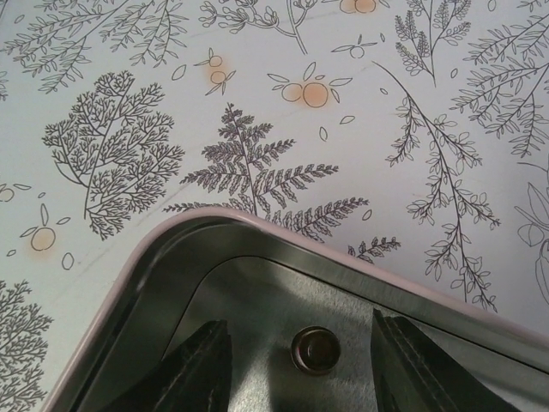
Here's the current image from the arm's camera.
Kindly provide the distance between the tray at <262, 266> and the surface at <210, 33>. about 11.2 centimeters
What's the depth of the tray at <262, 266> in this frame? about 13.2 centimeters
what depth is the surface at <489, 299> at about 12.6 centimeters
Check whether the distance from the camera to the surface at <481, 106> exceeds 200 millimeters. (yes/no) no
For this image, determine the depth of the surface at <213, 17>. about 17.7 centimeters
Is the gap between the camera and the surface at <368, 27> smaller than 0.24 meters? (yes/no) yes
